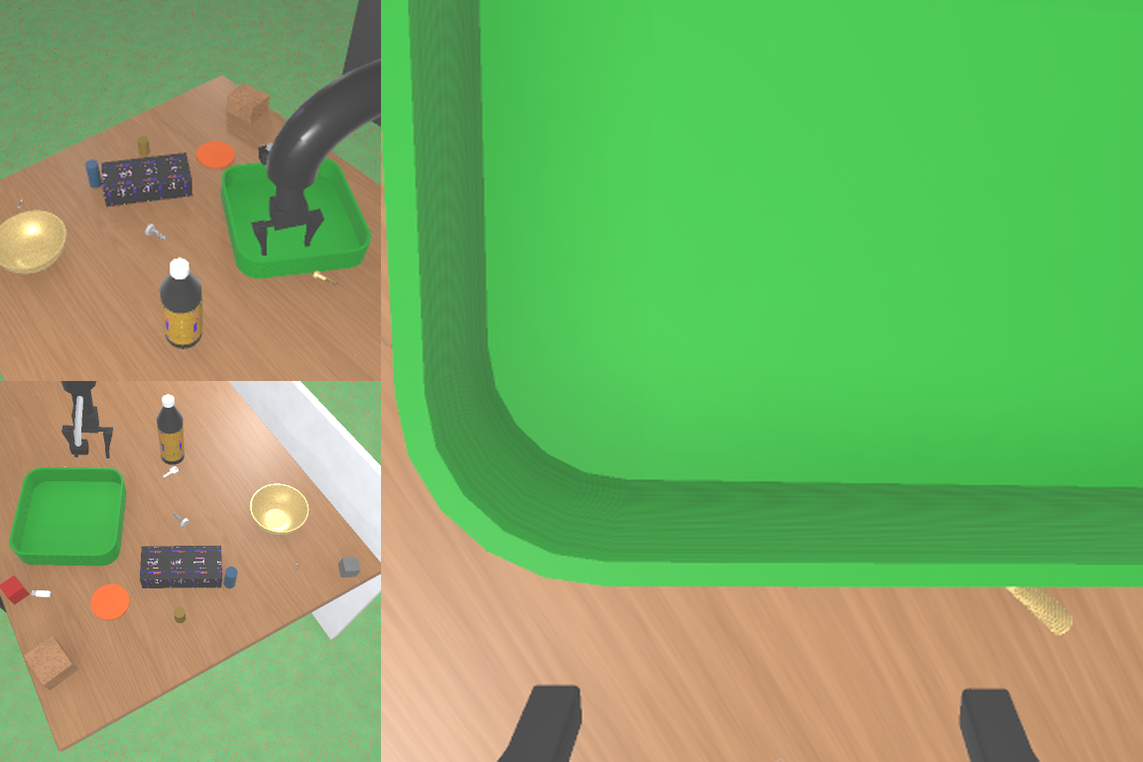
[request] Measure the straight-line distance from point (644, 759) to the bin @ (841, 212). No need to be exact.
[reply] 182 mm
[request] Find the depth of the bin @ (841, 212). No need to be exact.
[reply] 218 mm
[request] what depth is point (515, 402) at
No need to be exact.
[reply] 225 mm
[request] Need depth of point (794, 96) from the camera. No need to be exact.
[reply] 210 mm
[request] Depth estimate for point (890, 109), please. No need to be exact.
[reply] 213 mm
[request] camera to point (644, 759) distance pls
No need to be exact.
[reply] 259 mm
[request] What's the straight distance from point (515, 402) over to point (890, 109)? No need to be exact.
[reply] 131 mm
[request] Length of the straight line joining point (794, 96) and point (818, 0)? No need to be exact.
[reply] 25 mm
